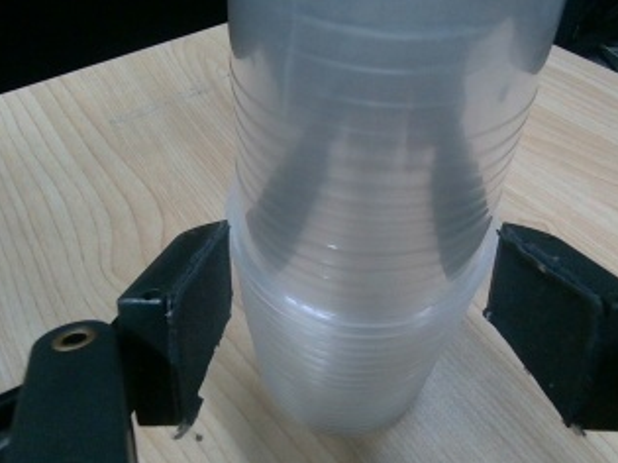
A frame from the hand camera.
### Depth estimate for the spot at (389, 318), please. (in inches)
approximately 3.8 in

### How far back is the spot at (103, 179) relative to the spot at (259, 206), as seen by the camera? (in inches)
approximately 6.3 in

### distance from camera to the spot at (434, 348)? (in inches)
approximately 4.8 in

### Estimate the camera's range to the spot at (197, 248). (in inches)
approximately 3.4 in

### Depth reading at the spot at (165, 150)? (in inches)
approximately 10.6 in

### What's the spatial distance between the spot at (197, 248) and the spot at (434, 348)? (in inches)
approximately 2.9 in

